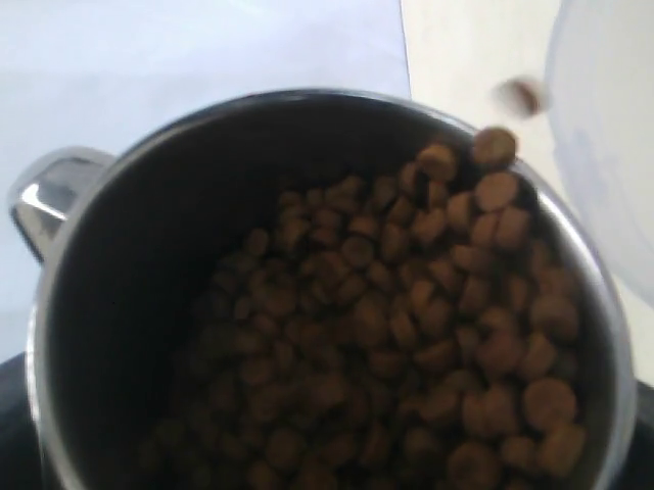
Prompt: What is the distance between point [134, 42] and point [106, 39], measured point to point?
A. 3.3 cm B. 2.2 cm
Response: B

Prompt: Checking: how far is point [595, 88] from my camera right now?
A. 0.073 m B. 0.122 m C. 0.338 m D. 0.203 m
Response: C

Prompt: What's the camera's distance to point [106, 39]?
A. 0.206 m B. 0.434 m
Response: B

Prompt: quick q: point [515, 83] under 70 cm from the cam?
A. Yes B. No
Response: A

